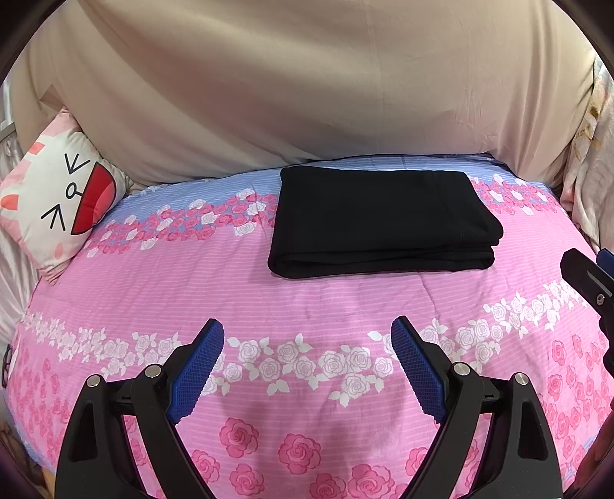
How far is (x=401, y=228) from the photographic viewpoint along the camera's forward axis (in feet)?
0.866

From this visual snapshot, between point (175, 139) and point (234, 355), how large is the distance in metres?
0.378

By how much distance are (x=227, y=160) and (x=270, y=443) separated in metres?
0.429

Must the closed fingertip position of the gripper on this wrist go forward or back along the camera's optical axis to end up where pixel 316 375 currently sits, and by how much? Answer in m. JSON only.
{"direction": "forward", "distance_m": 0.043}

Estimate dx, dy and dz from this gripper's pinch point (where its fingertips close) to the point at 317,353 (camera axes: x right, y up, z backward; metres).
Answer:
(0.007, -0.045, -0.057)

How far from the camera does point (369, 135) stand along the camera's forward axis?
1.116ft

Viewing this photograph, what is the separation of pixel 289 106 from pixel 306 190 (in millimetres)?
131

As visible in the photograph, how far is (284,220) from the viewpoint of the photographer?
28.7cm

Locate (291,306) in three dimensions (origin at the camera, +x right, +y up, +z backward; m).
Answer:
(-0.017, -0.047, -0.222)

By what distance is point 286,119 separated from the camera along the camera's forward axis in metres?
0.315

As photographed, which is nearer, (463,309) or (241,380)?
(241,380)

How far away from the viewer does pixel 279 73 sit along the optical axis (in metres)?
0.252

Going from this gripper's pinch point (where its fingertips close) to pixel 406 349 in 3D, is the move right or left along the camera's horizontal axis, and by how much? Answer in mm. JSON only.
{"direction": "right", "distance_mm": 44}

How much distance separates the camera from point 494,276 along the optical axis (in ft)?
0.717

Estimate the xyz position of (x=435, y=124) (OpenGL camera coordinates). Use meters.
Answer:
(0.204, 0.215, -0.302)

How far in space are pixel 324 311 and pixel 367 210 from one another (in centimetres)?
14.4

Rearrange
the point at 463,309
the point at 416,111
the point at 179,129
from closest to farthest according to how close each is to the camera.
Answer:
1. the point at 463,309
2. the point at 416,111
3. the point at 179,129

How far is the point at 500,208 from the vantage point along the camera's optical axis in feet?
1.001

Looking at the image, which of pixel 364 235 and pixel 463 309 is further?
pixel 364 235

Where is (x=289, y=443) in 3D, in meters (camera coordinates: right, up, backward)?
(-0.014, -0.135, -0.134)

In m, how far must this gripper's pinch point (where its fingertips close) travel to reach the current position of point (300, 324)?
0.082

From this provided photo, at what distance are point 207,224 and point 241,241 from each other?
8.0 cm

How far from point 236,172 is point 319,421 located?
42.8cm

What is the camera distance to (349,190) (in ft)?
1.070

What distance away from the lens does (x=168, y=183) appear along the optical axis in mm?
451

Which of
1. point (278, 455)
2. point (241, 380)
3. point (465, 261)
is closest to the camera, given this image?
point (278, 455)

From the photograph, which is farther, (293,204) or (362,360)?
(293,204)
